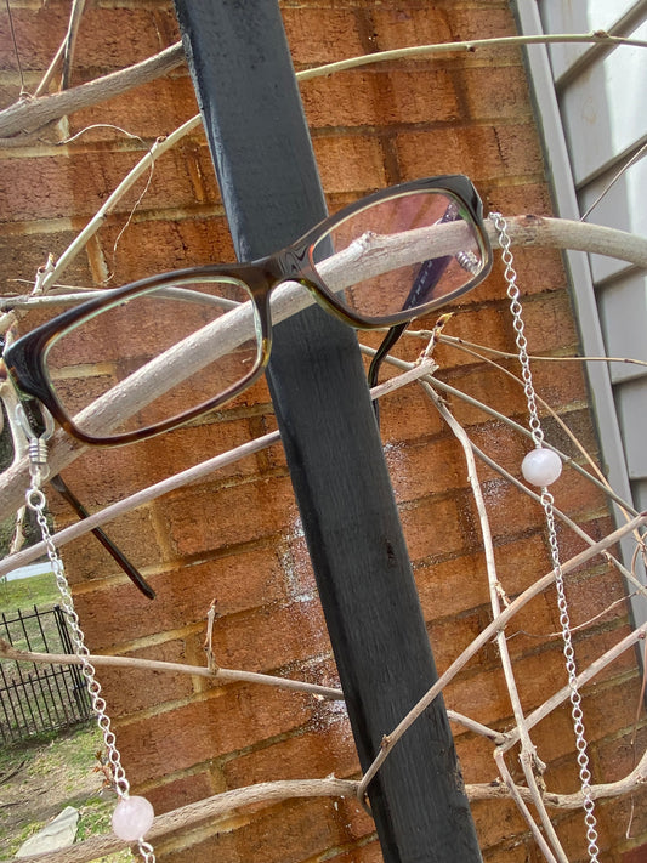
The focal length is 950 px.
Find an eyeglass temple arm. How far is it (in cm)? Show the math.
Location: (103, 538)
Endpoints: (52, 477), (153, 599)
Size in pixels = √((153 - 52)² + (599 - 477)²) = 158 px
Real size ≈ 5.5 cm
Depth = focal length · real size / size in pixels = 950 · 5.5 / 158 = 33.1 cm
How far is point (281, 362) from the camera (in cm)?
26.2
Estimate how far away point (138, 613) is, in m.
0.46
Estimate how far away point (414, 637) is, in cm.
26.2
